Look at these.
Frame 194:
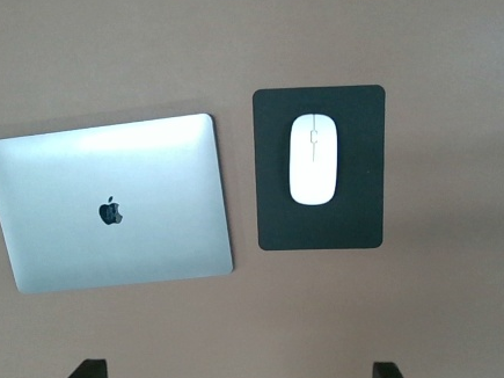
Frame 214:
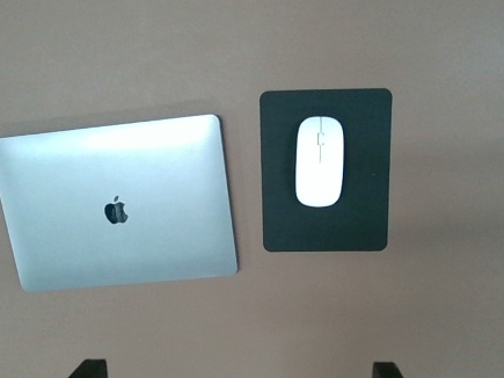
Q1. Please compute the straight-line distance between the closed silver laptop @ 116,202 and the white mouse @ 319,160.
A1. 26.8 cm or so.

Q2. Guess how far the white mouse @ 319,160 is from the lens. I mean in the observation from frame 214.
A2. Close to 55.1 cm.

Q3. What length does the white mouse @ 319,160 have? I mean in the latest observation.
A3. 11.2 cm.

